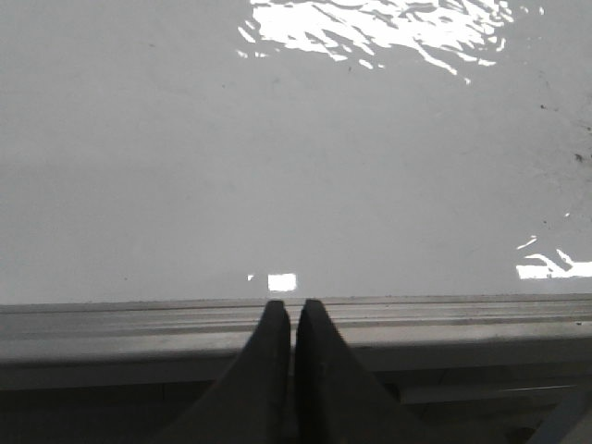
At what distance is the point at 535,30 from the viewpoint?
0.204 metres

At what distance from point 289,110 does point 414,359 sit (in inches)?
4.33

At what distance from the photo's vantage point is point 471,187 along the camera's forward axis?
193mm

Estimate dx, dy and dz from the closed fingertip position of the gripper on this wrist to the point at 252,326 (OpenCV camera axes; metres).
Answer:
(-0.016, 0.012, 0.052)

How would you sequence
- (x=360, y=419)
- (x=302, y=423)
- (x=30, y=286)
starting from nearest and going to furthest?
(x=360, y=419), (x=302, y=423), (x=30, y=286)

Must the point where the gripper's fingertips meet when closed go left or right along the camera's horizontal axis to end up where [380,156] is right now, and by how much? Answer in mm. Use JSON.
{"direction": "right", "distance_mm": 35}

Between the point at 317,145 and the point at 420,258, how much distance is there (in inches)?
2.44

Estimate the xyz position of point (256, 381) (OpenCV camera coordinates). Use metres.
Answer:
(-0.007, 0.030, 0.076)

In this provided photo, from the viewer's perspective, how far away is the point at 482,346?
183mm

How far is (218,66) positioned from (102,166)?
0.058m

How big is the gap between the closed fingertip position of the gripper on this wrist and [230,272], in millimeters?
61

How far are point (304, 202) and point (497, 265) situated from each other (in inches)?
3.38

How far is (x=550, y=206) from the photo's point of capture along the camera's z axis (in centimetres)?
19.9

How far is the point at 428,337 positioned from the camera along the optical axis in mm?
177

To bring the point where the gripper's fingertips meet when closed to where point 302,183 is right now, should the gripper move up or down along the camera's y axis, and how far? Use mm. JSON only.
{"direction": "up", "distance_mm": 41}

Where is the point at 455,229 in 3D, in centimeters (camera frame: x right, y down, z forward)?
(6.6, 1.1, 19.0)

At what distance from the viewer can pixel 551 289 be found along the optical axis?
0.196 meters

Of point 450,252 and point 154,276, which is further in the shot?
point 450,252

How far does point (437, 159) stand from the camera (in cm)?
19.1

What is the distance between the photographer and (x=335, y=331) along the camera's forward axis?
95 millimetres

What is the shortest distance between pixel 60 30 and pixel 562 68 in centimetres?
20.8

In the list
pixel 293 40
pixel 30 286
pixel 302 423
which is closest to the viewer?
pixel 302 423

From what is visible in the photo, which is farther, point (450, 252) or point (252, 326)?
point (450, 252)

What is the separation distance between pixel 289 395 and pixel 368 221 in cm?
8.7

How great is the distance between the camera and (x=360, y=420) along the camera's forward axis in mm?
66

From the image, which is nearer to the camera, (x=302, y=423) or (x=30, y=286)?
(x=302, y=423)

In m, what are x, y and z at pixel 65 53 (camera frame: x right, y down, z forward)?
(-0.084, -0.055, 0.167)
